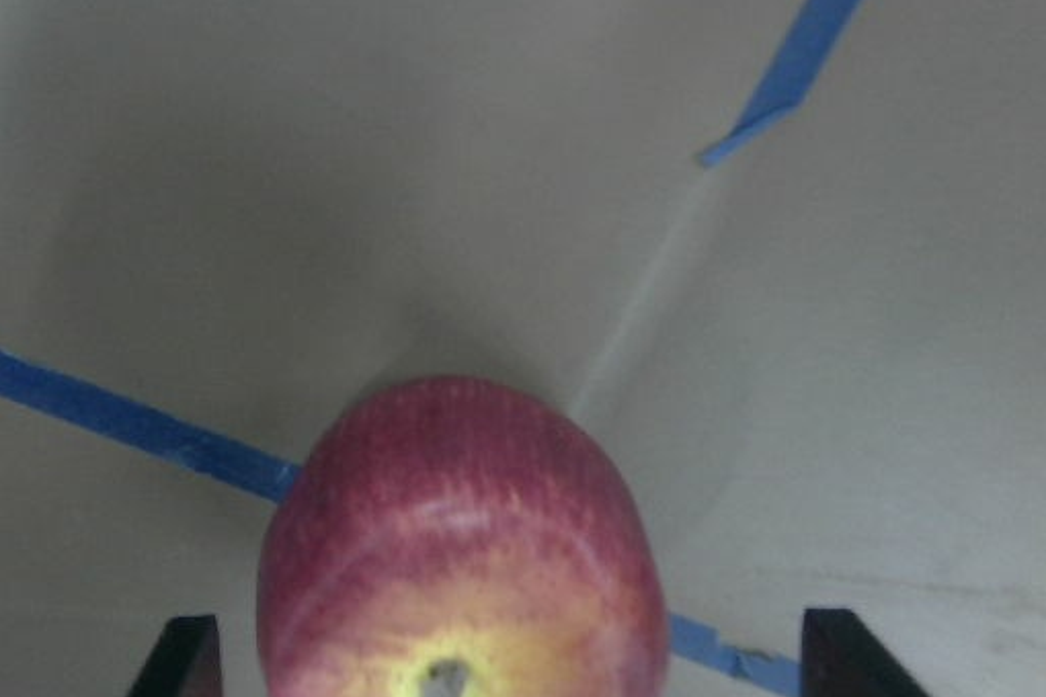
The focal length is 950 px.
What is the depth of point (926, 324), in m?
0.204
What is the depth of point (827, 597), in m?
0.221
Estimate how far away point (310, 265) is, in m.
0.192
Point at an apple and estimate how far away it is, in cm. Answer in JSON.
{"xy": [462, 613], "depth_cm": 14.6}
